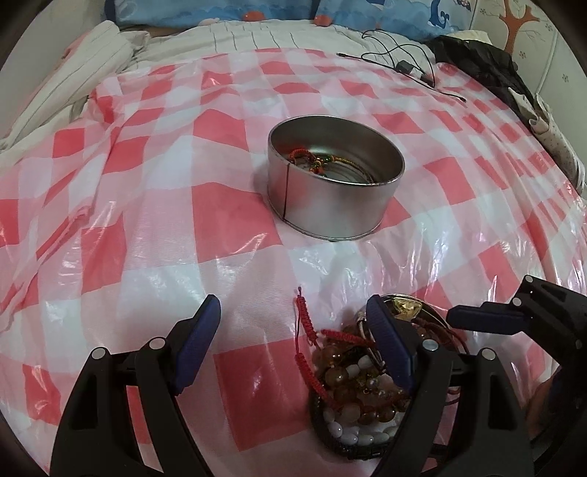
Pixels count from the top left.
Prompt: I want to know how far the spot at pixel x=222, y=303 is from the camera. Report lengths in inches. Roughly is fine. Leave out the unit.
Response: 4

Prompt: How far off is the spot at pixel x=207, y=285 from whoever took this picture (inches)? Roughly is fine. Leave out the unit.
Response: 5

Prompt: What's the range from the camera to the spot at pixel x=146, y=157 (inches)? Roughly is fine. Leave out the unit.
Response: 6

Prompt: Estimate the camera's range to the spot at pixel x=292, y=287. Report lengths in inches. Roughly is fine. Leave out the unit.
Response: 5

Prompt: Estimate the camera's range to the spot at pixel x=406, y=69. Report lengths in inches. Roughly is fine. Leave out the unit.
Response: 18

